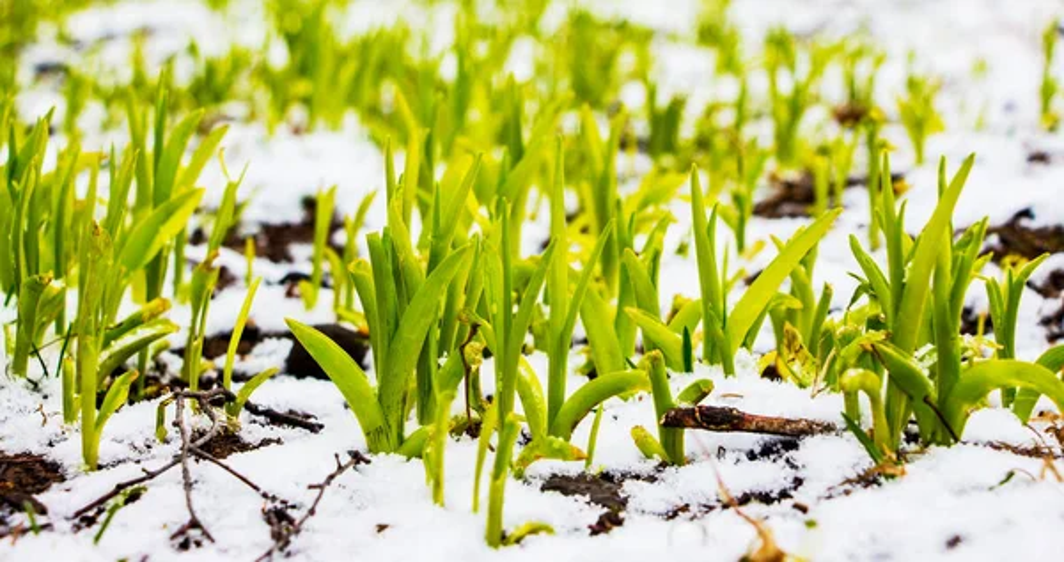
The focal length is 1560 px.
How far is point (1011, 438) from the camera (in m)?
0.638
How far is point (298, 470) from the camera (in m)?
0.633
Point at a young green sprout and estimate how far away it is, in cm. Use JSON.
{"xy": [754, 296], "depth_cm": 67.2}
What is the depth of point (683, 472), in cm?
62.9
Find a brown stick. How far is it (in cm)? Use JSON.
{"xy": [183, 461], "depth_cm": 59.7}
